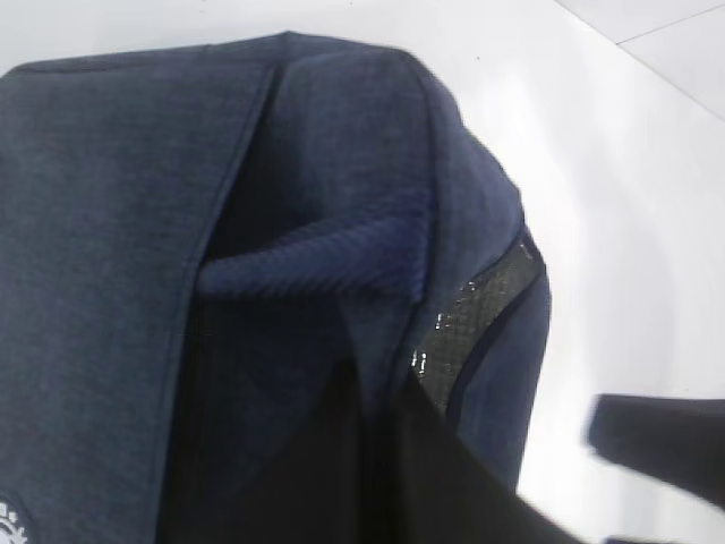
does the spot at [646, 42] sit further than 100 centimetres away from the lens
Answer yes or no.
No
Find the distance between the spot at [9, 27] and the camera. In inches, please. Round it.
About 10 inches.
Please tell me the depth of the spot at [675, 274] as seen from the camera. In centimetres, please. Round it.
Depth: 56 centimetres.
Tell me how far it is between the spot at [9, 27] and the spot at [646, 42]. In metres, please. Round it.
roughly 0.51 metres
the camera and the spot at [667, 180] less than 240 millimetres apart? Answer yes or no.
No
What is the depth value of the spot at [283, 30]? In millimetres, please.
Approximately 340 millimetres.
